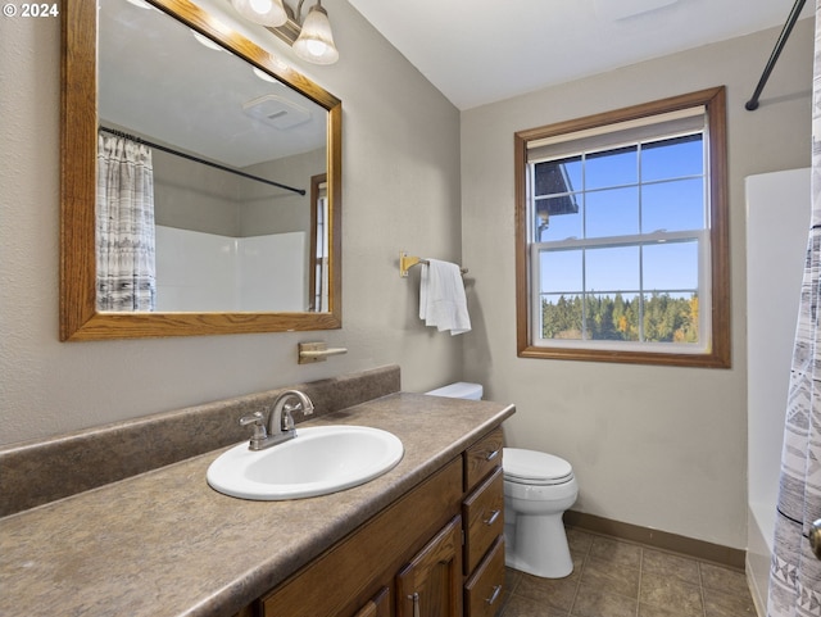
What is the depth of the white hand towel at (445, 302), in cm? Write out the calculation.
Opposite edges: (438, 259), (450, 335)
Actual size ≈ 38.4 cm
Apparent size = √((450 − 438)² + (335 − 259)²) = 77 px
Focal length ≈ 410 px
Distance from the camera = focal length × actual size / apparent size = 410 × 38.4 / 77 = 204.5 cm
